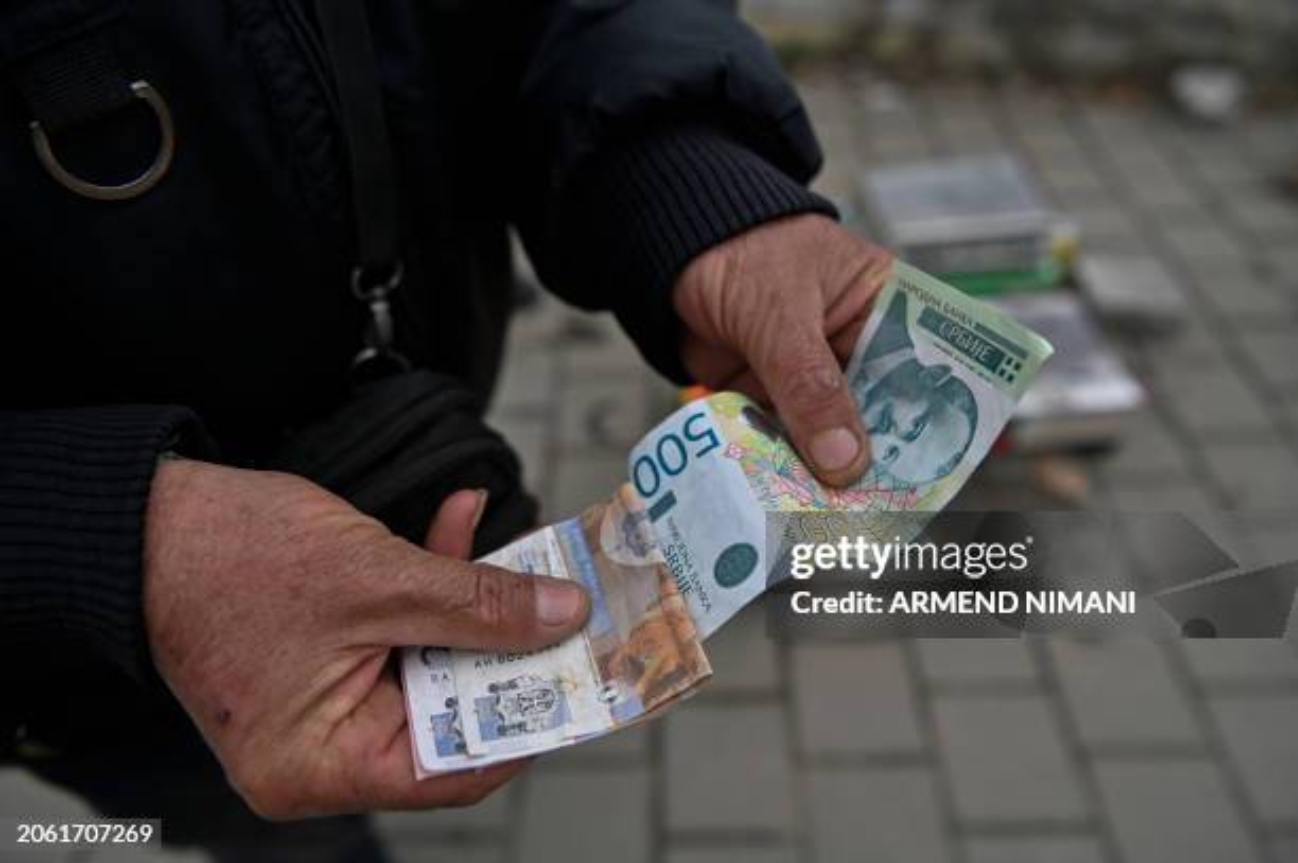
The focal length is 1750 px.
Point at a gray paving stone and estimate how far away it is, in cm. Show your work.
Location: (1123, 694)
Edges: (1050, 649), (1199, 741)
Size in pixels = √((1199 - 1050)² + (741 - 649)²) = 175 px
Actual size ≈ 19.0 cm
Distance from the camera = focal length · actual size / size in pixels = 1750 · 19.0 / 175 = 190.0 cm
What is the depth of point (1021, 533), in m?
1.157
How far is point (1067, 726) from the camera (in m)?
1.873
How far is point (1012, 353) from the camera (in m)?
1.144
